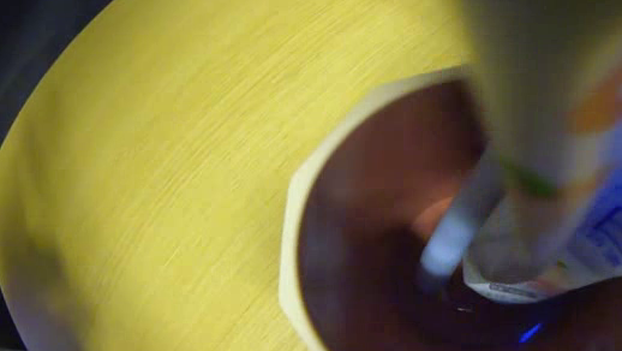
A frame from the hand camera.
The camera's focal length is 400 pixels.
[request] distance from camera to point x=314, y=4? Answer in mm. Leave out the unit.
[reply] 244
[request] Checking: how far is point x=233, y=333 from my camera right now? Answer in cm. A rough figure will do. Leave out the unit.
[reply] 18
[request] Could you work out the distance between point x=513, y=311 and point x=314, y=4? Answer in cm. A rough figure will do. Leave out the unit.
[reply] 24
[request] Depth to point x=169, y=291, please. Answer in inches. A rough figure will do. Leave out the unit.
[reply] 8
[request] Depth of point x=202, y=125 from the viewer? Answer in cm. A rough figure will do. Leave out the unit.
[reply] 24
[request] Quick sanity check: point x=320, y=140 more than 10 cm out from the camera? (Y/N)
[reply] Y
